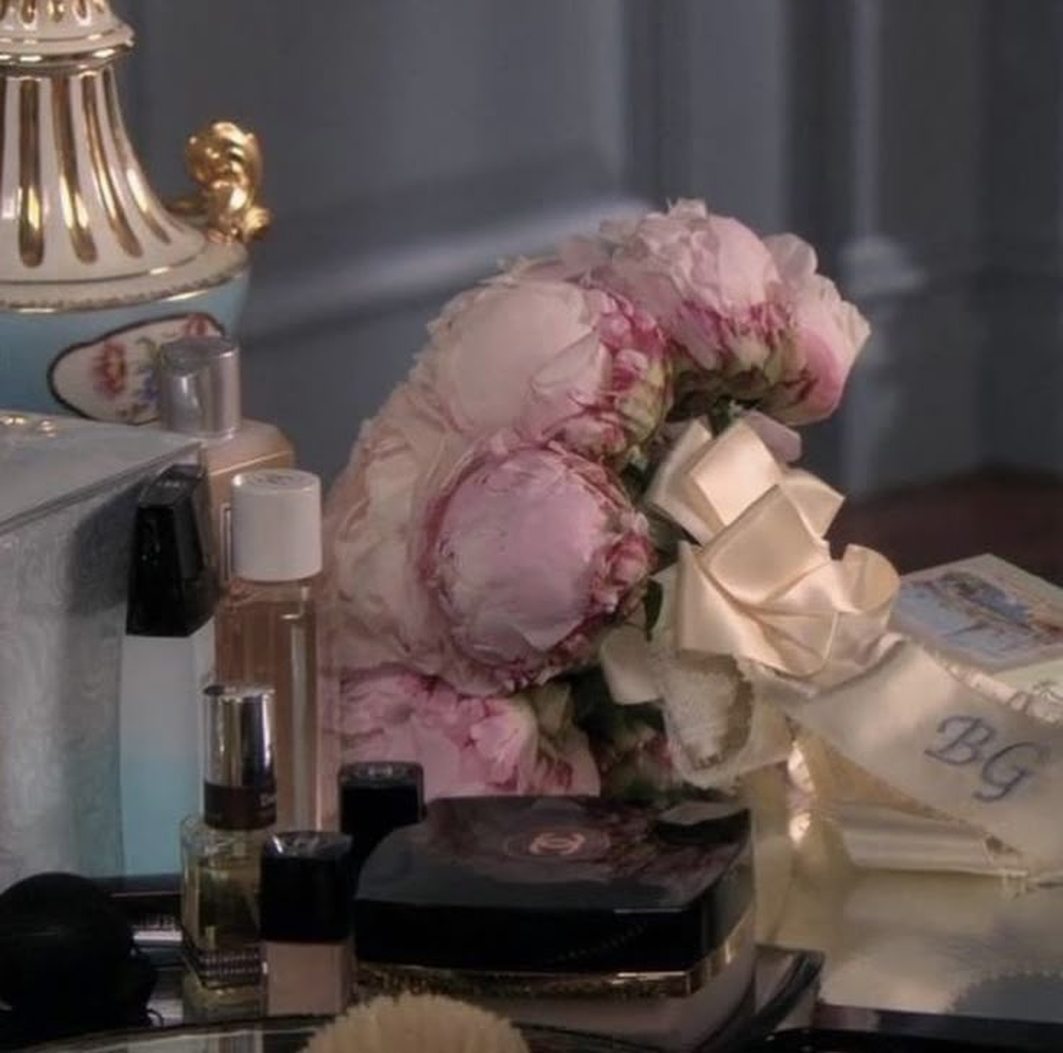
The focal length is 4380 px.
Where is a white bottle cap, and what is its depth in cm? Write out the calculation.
Location: (276, 525)
Edges: (275, 579), (278, 468)
Apparent size = sqrt((278 - 275)**2 + (579 - 468)**2) = 111 px
Physical size ~ 3.7 cm
Depth = focal length * physical size / apparent size = 4380 * 3.7 / 111 = 146.0 cm
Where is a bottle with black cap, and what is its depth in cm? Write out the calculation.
Location: (165, 666)
Edges: (150, 871), (179, 464)
Apparent size = sqrt((179 - 150)**2 + (871 - 464)**2) = 408 px
Physical size ~ 13.8 cm
Depth = focal length * physical size / apparent size = 4380 * 13.8 / 408 = 148.1 cm
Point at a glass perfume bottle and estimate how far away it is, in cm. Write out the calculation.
Location: (278, 623)
Edges: (266, 470), (295, 828)
Apparent size = sqrt((295 - 266)**2 + (828 - 470)**2) = 359 px
Physical size ~ 12.3 cm
Depth = focal length * physical size / apparent size = 4380 * 12.3 / 359 = 150.1 cm
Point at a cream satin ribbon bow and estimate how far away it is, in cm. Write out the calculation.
Location: (743, 601)
Edges: (708, 783), (771, 454)
Apparent size = sqrt((771 - 708)**2 + (783 - 454)**2) = 335 px
Physical size ~ 12.0 cm
Depth = focal length * physical size / apparent size = 4380 * 12.0 / 335 = 156.9 cm
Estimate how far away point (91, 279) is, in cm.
169.3
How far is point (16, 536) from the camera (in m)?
1.411
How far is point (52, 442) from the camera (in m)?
1.467
